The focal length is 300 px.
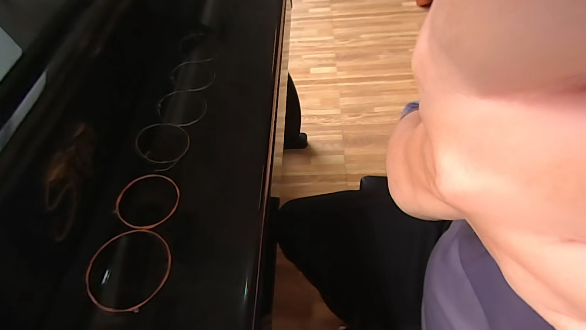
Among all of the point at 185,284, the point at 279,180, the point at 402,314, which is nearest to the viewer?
the point at 402,314

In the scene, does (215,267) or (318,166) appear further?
(318,166)

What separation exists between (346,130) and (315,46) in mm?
642

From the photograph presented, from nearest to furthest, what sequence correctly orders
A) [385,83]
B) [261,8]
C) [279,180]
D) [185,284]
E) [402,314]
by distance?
[402,314]
[261,8]
[185,284]
[279,180]
[385,83]

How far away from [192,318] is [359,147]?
3.096ft

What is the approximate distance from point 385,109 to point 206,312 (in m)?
1.169

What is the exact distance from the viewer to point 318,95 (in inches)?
59.88

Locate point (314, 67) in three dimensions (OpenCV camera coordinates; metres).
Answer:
(0.116, -0.534, 1.624)

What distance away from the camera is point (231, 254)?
1.073 m

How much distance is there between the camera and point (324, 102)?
4.897ft

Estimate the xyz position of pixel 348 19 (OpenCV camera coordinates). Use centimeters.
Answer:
(35.1, -91.8, 187.2)

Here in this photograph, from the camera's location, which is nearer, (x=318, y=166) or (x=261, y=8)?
(x=261, y=8)

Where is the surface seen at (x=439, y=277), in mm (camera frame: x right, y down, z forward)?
(162, 123, 326)

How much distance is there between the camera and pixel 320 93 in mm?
1528

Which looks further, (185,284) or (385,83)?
(385,83)

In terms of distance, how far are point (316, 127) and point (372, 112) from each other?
28.8 centimetres

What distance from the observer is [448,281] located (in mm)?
312

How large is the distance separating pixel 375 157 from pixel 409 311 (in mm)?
911

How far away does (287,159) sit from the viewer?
1.298 metres

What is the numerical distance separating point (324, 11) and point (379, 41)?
44.3 centimetres

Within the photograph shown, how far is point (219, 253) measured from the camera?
1.063 m

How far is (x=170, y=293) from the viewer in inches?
39.61

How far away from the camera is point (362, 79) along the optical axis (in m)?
1.571
